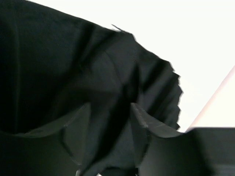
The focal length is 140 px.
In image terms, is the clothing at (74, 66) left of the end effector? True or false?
true
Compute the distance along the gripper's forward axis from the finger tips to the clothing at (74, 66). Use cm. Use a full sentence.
The clothing at (74, 66) lies ahead of the gripper tips, along the gripper axis, by 3.4 cm.
